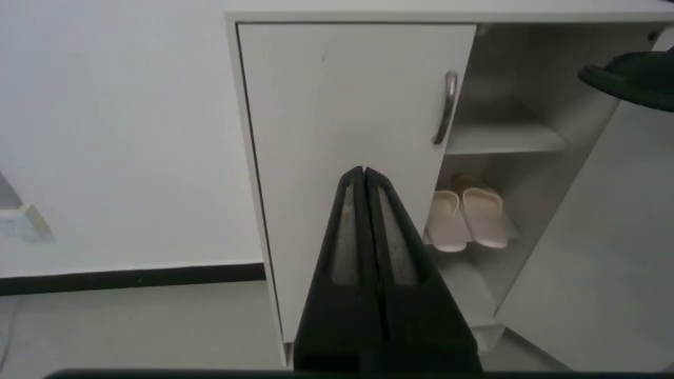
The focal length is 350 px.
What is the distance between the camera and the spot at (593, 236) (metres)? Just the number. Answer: 0.57
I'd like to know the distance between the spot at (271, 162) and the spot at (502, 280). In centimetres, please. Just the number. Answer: 64
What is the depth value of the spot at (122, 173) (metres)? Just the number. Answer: 0.78
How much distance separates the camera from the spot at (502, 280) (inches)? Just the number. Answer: 31
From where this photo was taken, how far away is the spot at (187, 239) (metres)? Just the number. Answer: 0.92
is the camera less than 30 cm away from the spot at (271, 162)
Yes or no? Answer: No.
